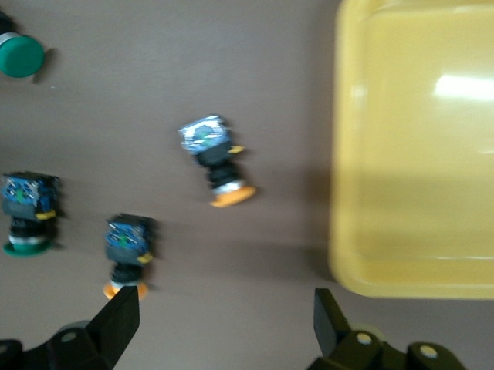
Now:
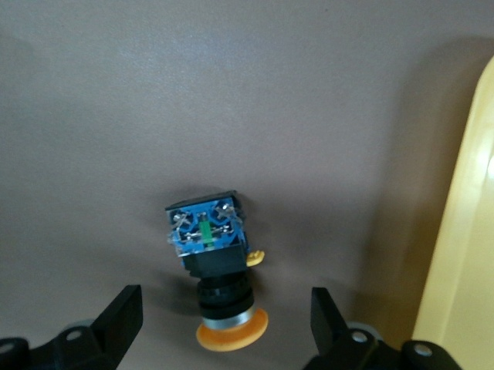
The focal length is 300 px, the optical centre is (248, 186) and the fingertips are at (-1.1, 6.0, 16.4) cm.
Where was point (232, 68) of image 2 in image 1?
[203, 40]
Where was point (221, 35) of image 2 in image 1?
[193, 19]
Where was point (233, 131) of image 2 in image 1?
[211, 79]
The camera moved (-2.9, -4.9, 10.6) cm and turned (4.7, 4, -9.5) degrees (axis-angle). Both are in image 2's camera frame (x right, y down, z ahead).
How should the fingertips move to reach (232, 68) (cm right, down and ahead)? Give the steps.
Match in image 1: (203, 40)
Lens distortion: small
Corrected for the turn = (203, 40) rotated by (-4.7, -4, 9.5) degrees = (206, 61)
Disparity in x = 206 - 232 = -26 px
Pixels from centre = 206 - 248 = -42 px
Depth = (focal length * move right - pixels from centre * move ahead) / disparity = (300 * (-2.9) - (-42) * 10.6) / (-26) = (-870 - (-445.2)) / (-26) = -424.8 / (-26) = 16.3 cm
Right of the camera = (x - centre x) * depth / focal length = (232 - 248) * 16.3 / 300 = -0.9 cm
Down from the camera = (y - centre y) * depth / focal length = (68 - 186) * 16.3 / 300 = -6.4 cm
Offset = (right, down, depth) - fingertips = (-0.9, -6.4, 16.3) - (-1.1, 6.0, 16.4) = (0.2, -12.4, -0.1) cm
Would closing now pinch that exact spot? no
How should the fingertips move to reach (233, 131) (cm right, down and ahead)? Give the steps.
Match in image 1: (211, 79)
Lens distortion: small
Corrected for the turn = (211, 79) rotated by (-4.7, -4, 9.5) degrees = (207, 99)
Disparity in y = 99 - 131 = -32 px
Pixels from centre = 99 - 186 = -87 px
Depth = (focal length * move down - pixels from centre * move ahead) / disparity = (300 * (-4.9) - (-87) * 10.6) / (-32) = (-1470 - (-922.2)) / (-32) = -547.8 / (-32) = 17.1 cm
Right of the camera = (x - centre x) * depth / focal length = (233 - 248) * 17.1 / 300 = -0.9 cm
Down from the camera = (y - centre y) * depth / focal length = (131 - 186) * 17.1 / 300 = -3.1 cm
Offset = (right, down, depth) - fingertips = (-0.9, -3.1, 17.1) - (-1.1, 6.0, 16.4) = (0.2, -9.1, 0.7) cm
Would closing now pinch that exact spot? no
